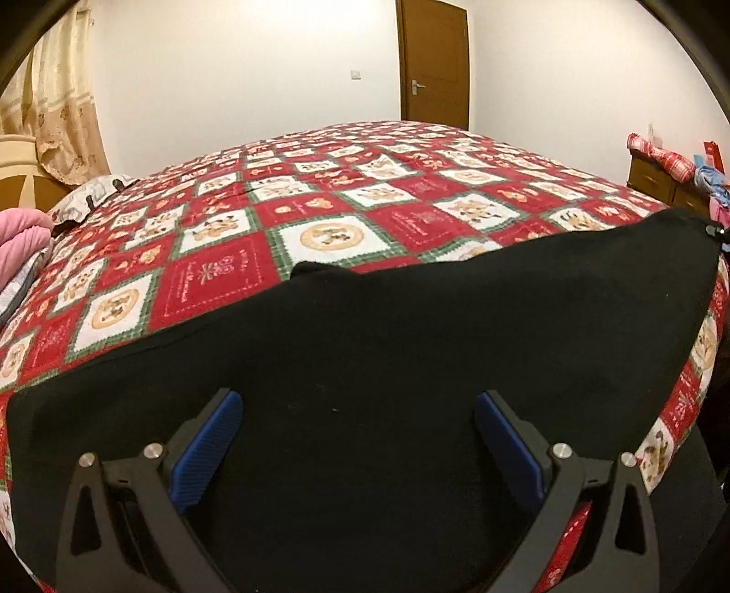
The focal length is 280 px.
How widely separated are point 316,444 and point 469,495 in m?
0.059

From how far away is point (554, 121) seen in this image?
1.477 metres

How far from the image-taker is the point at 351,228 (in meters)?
0.233

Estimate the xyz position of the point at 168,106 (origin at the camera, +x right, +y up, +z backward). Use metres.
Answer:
(-1.383, 1.517, -1.273)

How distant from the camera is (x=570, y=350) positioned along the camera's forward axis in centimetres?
11.4

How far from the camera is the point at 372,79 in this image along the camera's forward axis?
1.830 meters

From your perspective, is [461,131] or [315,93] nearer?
[461,131]

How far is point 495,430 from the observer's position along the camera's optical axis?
0.270 feet

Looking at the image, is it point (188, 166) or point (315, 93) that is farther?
point (315, 93)

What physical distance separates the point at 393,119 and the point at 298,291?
2723 millimetres

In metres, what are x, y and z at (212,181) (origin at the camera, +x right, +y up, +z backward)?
(-0.279, 0.253, -0.450)

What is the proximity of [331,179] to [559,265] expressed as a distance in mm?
343

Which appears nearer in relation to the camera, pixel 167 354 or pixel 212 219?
pixel 167 354

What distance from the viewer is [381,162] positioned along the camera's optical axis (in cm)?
45.8

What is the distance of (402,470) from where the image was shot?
0.282ft

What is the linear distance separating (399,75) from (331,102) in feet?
2.441

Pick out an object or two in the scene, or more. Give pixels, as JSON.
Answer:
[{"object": "pink duvet", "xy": [23, 237]}, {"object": "pillow", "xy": [87, 196]}, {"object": "brown door", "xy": [434, 64]}]

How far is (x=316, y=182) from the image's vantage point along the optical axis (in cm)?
38.0
